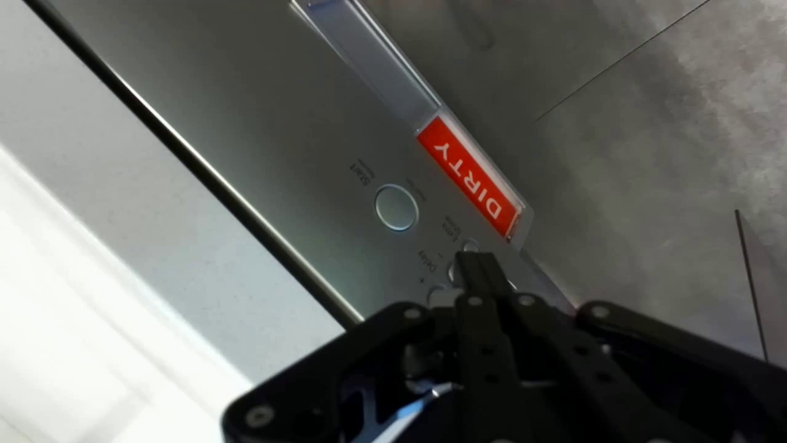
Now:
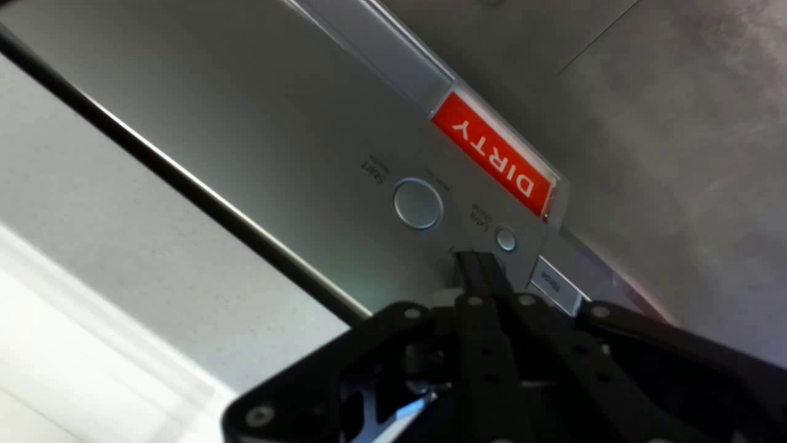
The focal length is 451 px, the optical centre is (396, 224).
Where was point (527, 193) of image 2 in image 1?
[495, 215]
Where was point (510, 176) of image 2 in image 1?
[481, 198]
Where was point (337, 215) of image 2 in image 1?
[323, 207]
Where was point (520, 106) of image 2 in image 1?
[497, 146]
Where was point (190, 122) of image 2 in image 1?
[202, 105]
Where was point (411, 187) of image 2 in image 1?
[391, 192]
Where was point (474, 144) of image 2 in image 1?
[452, 165]
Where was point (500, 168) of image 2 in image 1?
[473, 190]
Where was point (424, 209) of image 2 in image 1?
[402, 213]
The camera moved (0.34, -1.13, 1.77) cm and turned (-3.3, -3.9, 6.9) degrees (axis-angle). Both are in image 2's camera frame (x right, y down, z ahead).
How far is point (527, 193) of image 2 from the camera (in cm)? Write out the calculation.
Same point in image 1: (495, 215)
Lens distortion: small
Without the rotation = (495, 215) rotated by (3.3, 3.9, -6.9) degrees = (525, 175)
Disparity in y = 175 - 193 = -18 px
Pixels from centre = 175 - 224 = -49 px
Depth = (focal length * move down - pixels from centre * move ahead) / disparity = (451 * (-1.13) - (-49) * 1.77) / (-18) = (-509.63 - (-86.73)) / (-18) = -422.9 / (-18) = 23.5 cm
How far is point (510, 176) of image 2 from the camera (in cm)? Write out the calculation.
Same point in image 1: (481, 198)
Lens distortion: small
Without the rotation = (481, 198) rotated by (3.3, 3.9, -6.9) degrees = (508, 159)
Disparity in y = 159 - 176 = -17 px
Pixels from centre = 159 - 224 = -65 px
Depth = (focal length * move down - pixels from centre * move ahead) / disparity = (451 * (-1.13) - (-65) * 1.77) / (-17) = (-509.63 - (-115.05)) / (-17) = -394.58 / (-17) = 23.2 cm
